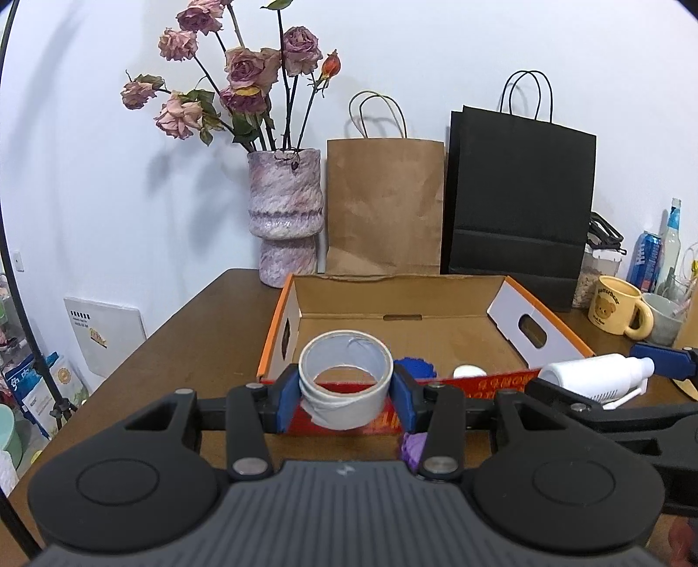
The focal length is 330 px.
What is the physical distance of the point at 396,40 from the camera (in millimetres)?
470

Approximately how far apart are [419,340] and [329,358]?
0.29m

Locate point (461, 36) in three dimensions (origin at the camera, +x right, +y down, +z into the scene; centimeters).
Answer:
(21.6, -48.2, 44.6)

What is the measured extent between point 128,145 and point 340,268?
2.037 feet

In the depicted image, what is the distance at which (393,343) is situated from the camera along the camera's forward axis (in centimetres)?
42.7

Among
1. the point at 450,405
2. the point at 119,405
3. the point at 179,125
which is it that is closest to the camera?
the point at 450,405

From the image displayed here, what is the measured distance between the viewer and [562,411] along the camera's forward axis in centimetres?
11.4

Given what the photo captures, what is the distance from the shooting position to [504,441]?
69 millimetres

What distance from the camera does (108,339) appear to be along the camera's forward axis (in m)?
0.87

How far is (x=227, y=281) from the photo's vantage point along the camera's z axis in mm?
606

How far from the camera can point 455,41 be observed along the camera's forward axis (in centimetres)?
45.3

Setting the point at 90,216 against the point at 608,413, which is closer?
the point at 608,413

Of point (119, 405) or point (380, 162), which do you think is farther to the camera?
point (380, 162)

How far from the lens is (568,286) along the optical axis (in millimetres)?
493

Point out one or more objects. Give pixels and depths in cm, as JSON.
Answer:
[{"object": "black paper bag", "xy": [519, 196], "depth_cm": 45.8}, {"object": "brown paper bag", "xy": [384, 205], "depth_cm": 54.1}, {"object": "open cardboard box", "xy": [393, 332], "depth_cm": 45.1}]

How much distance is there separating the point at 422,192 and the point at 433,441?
0.51 meters

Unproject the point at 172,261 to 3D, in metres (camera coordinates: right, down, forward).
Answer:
(-0.434, -0.076, 0.723)

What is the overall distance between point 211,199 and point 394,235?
15.89 inches
